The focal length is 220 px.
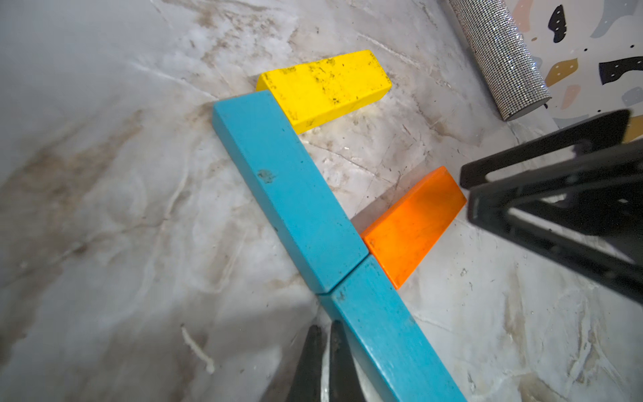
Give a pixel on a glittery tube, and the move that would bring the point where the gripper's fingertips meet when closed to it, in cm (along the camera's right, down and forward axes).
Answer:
(501, 55), offset (19.0, -19.9, 13.8)

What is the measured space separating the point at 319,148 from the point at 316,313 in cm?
8.0

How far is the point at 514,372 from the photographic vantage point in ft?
0.467

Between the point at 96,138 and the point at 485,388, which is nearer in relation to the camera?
the point at 96,138

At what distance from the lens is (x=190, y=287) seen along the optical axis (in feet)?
0.274

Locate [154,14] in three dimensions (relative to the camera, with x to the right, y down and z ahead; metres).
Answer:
(-0.078, -0.087, 0.108)

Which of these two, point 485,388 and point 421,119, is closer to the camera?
point 485,388

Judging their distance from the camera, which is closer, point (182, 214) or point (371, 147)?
point (182, 214)

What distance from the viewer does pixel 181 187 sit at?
0.092 metres

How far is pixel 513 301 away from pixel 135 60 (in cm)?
26.0

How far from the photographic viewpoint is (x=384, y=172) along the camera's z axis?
14.4 centimetres

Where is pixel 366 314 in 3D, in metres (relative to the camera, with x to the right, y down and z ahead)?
(0.020, 0.041, 0.094)

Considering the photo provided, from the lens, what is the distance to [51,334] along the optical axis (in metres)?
0.066

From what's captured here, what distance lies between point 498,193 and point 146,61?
0.527ft

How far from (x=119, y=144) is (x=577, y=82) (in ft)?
1.831

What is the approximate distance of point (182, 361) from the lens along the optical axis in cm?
7.7

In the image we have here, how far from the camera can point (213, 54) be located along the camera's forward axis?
116 mm

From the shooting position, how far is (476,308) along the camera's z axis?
0.144m
